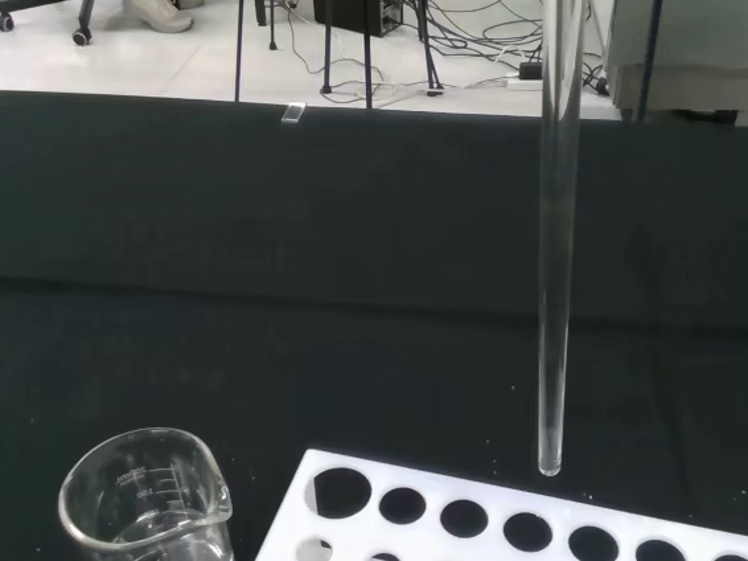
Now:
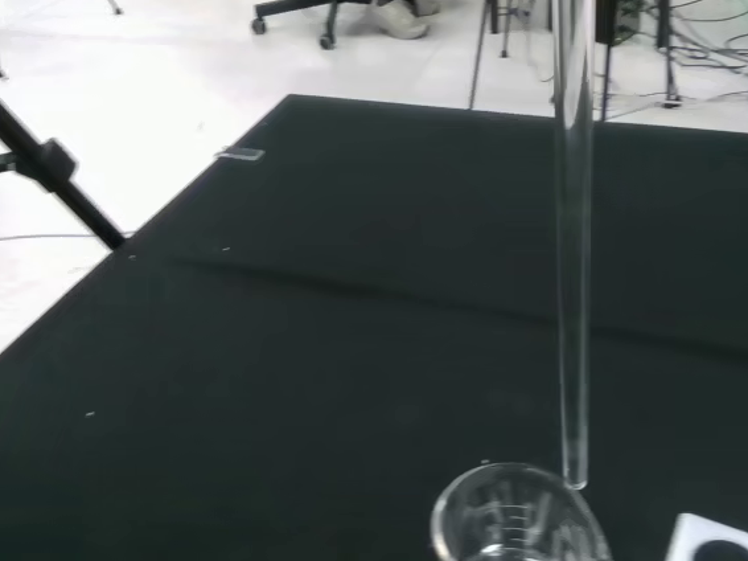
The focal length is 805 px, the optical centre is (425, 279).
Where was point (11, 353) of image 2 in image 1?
out of view
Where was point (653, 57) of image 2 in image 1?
[416, 47]
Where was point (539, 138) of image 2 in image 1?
[253, 125]
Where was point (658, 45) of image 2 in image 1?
[420, 36]
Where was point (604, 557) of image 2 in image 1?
[225, 497]
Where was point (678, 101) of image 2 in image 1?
[440, 89]
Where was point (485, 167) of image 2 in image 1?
[196, 156]
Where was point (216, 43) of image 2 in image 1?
out of view
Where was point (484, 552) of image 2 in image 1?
[139, 520]
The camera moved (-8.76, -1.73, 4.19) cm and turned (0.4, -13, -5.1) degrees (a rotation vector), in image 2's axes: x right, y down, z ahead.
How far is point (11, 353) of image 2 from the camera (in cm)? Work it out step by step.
Match in image 1: out of view, so can't triangulate
Depth ≈ 60.7 cm
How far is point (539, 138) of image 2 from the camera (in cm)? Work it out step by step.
Match in image 1: (253, 125)
Lens distortion: small
Corrected for the turn = (253, 125) rotated by (-0.4, 13, 5.1) degrees = (452, 128)
Parallax in x = 452 − 539 = -87 px
Pixels from centre = 452 − 425 = 27 px
Depth = (focal length × move right − pixels from centre × move ahead) / parallax = (805 × (-8.76) − 27 × 4.19) / (-87) = (-7051.8 − 113.13) / (-87) = -7164.93 / (-87) = 82.4 cm
